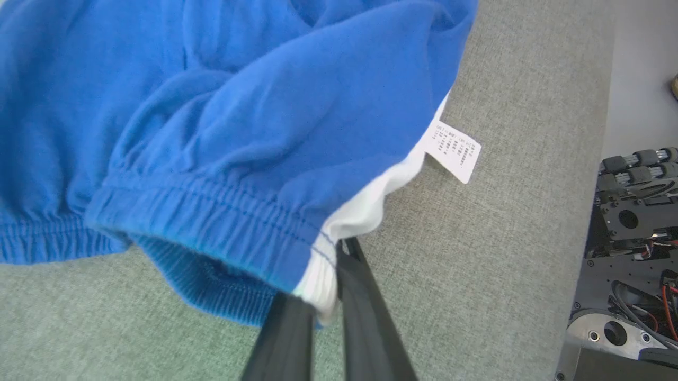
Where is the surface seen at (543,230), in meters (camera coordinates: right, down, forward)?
(0.111, 0.026, 0.137)

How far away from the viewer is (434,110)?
0.123 metres

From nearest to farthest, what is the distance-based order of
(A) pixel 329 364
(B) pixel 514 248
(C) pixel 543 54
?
1. (A) pixel 329 364
2. (B) pixel 514 248
3. (C) pixel 543 54

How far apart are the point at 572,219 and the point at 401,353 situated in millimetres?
153

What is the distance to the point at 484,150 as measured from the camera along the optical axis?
13.7 cm

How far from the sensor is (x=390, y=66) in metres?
0.115

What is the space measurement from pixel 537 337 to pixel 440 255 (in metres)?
0.071

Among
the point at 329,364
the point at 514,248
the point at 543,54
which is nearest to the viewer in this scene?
the point at 329,364

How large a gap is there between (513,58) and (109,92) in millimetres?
218

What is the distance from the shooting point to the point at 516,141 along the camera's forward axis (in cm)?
14.0

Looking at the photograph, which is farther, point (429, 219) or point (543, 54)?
point (543, 54)

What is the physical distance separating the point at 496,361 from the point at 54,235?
204 mm

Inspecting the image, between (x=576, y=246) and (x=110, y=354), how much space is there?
0.793ft

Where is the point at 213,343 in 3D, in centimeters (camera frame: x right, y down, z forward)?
(-5.3, 6.9, 10.8)

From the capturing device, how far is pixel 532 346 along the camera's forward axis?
0.415 feet

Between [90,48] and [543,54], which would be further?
[543,54]

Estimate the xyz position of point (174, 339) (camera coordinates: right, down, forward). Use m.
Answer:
(-0.070, 0.068, 0.109)

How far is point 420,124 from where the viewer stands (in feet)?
0.383

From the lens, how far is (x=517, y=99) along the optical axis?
0.146m

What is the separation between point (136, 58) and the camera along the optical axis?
121mm

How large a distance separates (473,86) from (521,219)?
0.255 feet

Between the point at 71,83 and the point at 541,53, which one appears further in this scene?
the point at 541,53

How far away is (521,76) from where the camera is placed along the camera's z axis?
151mm
